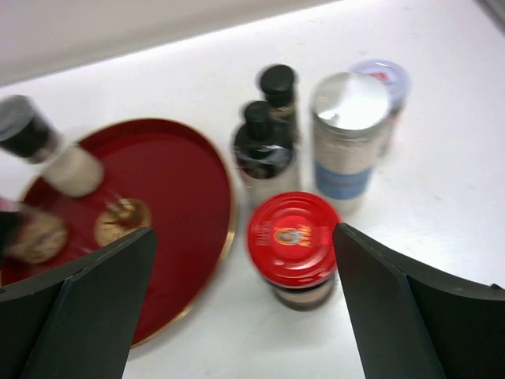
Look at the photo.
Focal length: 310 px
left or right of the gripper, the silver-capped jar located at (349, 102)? right
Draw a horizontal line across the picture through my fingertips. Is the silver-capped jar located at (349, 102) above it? yes
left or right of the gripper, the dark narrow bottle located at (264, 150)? right
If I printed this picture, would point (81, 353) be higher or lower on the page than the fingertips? lower
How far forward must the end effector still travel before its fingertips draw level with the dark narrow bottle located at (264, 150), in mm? roughly 117 millimetres
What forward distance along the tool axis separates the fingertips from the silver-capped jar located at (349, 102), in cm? roughly 11.5 centimetres
